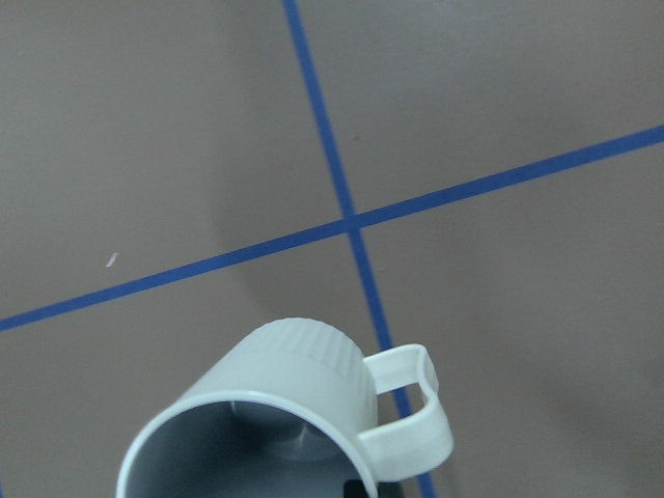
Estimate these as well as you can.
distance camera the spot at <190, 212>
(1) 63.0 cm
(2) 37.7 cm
2

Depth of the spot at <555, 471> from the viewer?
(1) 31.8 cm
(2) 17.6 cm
1

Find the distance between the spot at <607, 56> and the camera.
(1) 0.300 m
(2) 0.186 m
1

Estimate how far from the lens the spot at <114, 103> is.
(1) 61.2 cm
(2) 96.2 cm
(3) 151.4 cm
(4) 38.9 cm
4

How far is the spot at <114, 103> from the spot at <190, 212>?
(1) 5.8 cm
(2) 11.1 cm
2

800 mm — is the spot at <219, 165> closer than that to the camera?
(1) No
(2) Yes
2

